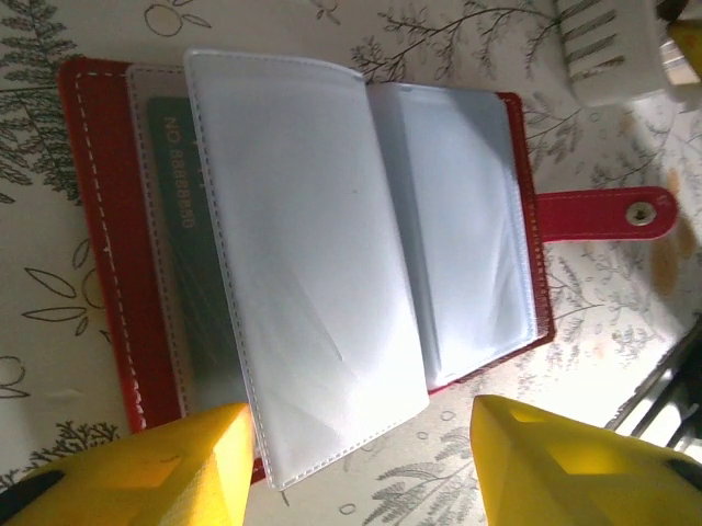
pixel (476, 31) ↔ the green card at (192, 252) distance (cm) = 15
Euclidean distance pixel (461, 192) to the card holder at (115, 285) (cm) = 11
measured depth of the green card at (192, 252) (cm) = 10
less depth (pixel (476, 31) vs the card holder at (115, 285)) = card holder at (115, 285)
pixel (624, 126) range from camera (cm) = 24
measured depth of pixel (461, 192) (cm) = 15
more distant of pixel (369, 480) / pixel (494, 499) = pixel (369, 480)
closer to viewer pixel (362, 114) vs pixel (470, 191) = pixel (362, 114)
